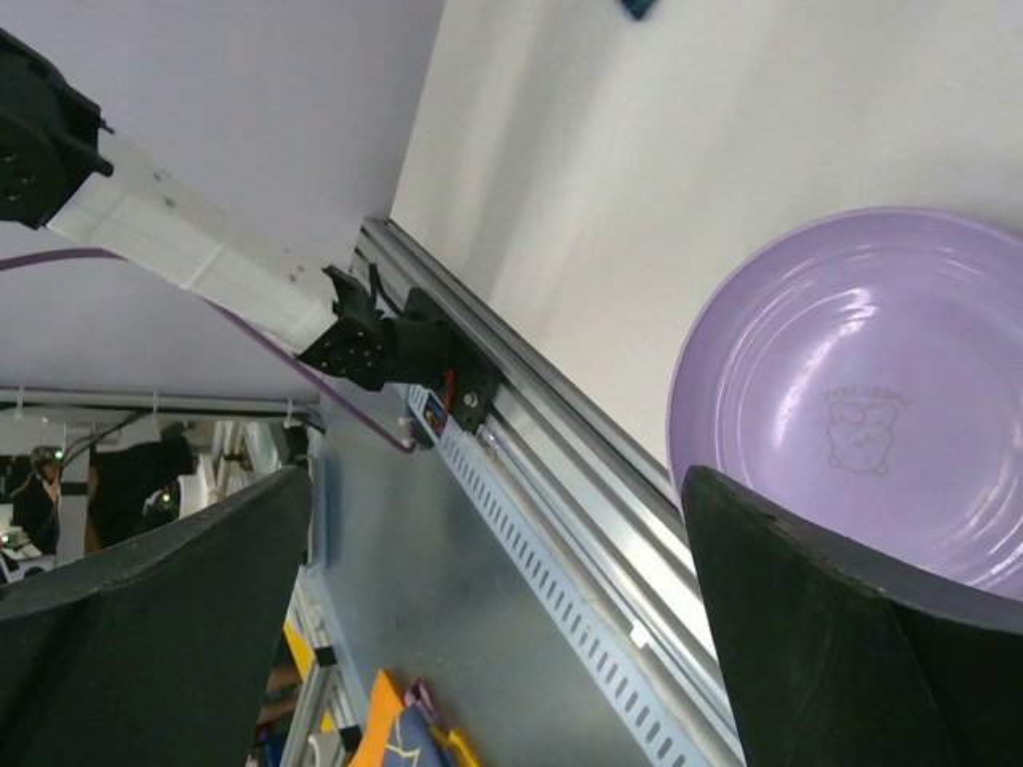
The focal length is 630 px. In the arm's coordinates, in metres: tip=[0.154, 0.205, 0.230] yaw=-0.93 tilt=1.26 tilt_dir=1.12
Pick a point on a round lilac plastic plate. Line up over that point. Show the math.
Round lilac plastic plate: at (851, 371)
Spot straight below the gripper: (904, 475)
Offset right in the image ≈ -0.020 m
Offset up in the image ≈ 0.050 m
Image right, in the arm's axes = (cos(yaw), sin(yaw)) = (cos(-0.93), sin(-0.93)) = (0.598, -0.802)
Image up, in the arm's axes = (-sin(yaw), cos(yaw)) = (0.802, 0.598)
Move = offset right · image right + offset up · image up = -0.020 · (0.598, -0.802) + 0.050 · (0.802, 0.598) = (0.028, 0.046) m
New position = tip + move = (0.154, 0.205) + (0.028, 0.046) = (0.182, 0.251) m
Distance to move = √(0.028² + 0.046²) = 0.054 m
Lined up to begin with (within 0.02 m)? 0.054 ≥ 0.02, so no
